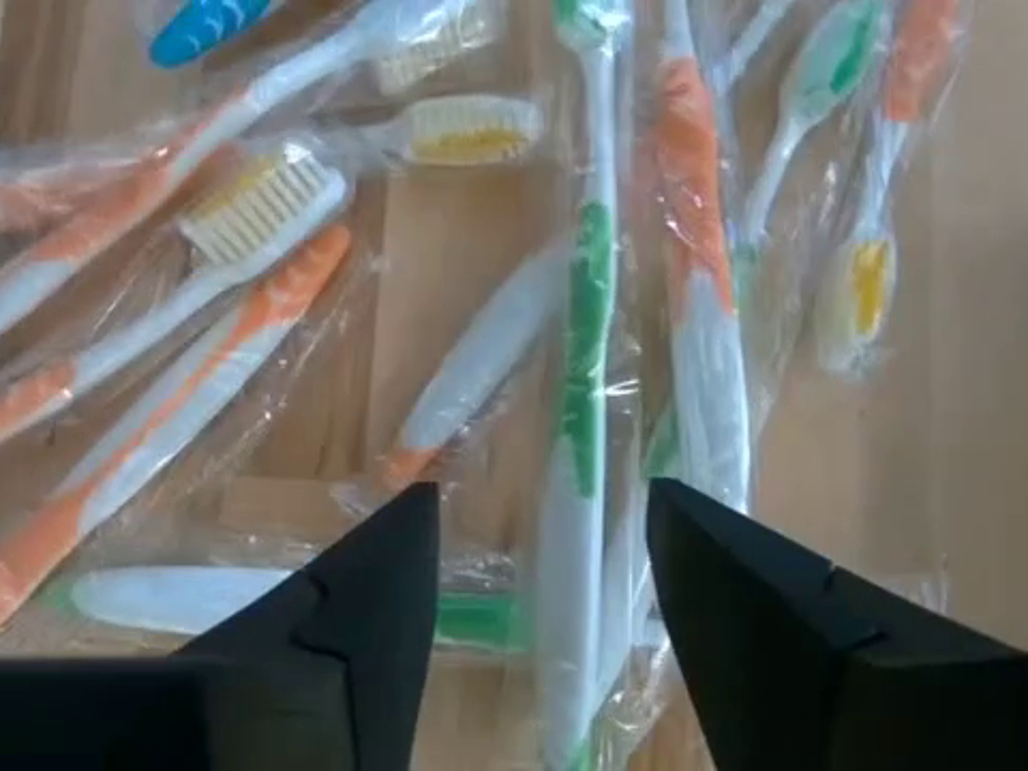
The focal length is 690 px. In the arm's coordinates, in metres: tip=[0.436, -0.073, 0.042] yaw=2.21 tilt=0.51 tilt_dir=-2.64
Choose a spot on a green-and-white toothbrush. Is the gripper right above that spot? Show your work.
Green-and-white toothbrush: at (572, 474)
Spot straight below the gripper: (526, 499)
Error right in the picture ≈ 0.009 m
Error up in the picture ≈ 0.006 m
Picture right, in the arm's axes = (cos(yaw), sin(yaw)) = (cos(2.21), sin(2.21)) = (-0.597, 0.803)
Picture up, in the arm's axes = (-sin(yaw), cos(yaw)) = (-0.803, -0.597)
Move = error right × picture right + error up × picture up = 0.009 × (-0.597, 0.803) + 0.006 × (-0.803, -0.597) = (-0.010, 0.004) m
Target = tip + move = (0.436, -0.073) + (-0.010, 0.004) = (0.426, -0.069) m
Distance to move = √((-0.010)² + 0.004²) = 0.011 m
Lined up (within 0.02 m)? 0.011 < 0.02, so yes
